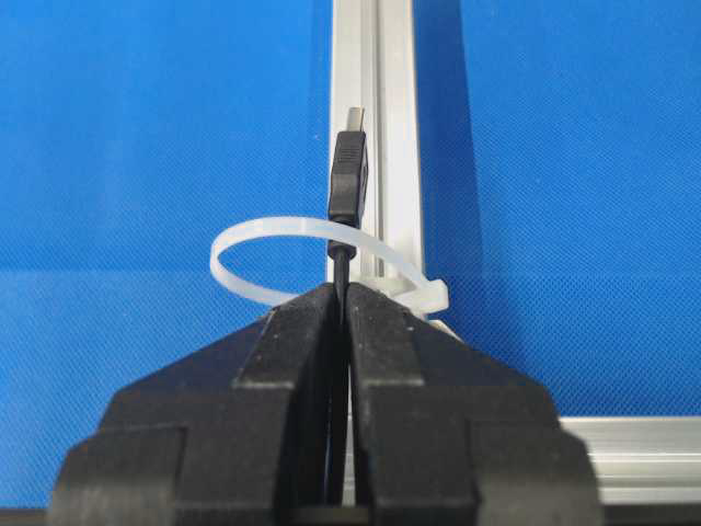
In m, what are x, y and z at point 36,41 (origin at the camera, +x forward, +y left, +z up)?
(0.303, 0.132, 0.099)

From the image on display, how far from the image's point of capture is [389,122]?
23.7cm

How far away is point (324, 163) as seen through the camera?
26.4 cm

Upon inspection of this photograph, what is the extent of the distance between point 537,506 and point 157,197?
0.726 ft

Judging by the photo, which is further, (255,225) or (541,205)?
(541,205)

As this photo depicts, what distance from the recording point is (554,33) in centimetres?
29.2

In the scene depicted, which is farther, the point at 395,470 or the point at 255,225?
the point at 255,225

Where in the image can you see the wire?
[348,181]

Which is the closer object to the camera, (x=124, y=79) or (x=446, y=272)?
(x=446, y=272)

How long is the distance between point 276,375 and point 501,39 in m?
0.24

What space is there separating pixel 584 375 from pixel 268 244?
11.3 cm

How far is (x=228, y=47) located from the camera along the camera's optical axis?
295mm

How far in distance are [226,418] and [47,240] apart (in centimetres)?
20.5

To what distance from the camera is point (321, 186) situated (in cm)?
25.9

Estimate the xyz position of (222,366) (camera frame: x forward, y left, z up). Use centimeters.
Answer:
(9.0, 1.6, -1.2)

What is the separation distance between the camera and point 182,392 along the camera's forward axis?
0.257ft

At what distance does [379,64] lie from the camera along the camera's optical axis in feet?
0.83

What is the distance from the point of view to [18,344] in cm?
23.5
